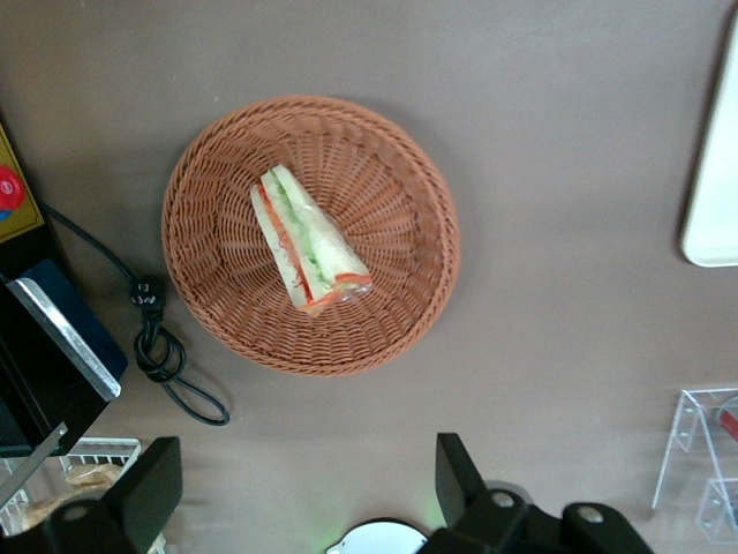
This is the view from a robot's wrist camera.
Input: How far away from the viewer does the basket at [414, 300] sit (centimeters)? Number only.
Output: 48.4
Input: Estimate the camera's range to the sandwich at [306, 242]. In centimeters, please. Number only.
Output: 39.4
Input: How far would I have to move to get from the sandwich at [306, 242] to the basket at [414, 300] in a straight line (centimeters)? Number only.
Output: 14.8
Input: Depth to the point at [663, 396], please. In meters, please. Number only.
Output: 0.569
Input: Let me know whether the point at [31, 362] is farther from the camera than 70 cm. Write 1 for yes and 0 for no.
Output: 0
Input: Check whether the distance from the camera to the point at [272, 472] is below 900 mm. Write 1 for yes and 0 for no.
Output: 1
